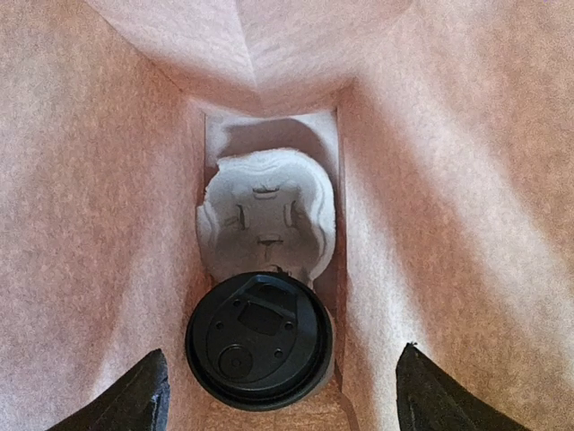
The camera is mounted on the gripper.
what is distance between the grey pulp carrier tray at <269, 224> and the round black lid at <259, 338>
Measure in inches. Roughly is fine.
4

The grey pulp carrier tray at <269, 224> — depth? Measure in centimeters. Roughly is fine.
25

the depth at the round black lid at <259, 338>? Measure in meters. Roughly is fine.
0.16

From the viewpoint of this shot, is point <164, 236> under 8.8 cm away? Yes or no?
no

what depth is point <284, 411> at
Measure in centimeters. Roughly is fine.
22

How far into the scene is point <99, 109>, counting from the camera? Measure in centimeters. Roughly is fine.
9

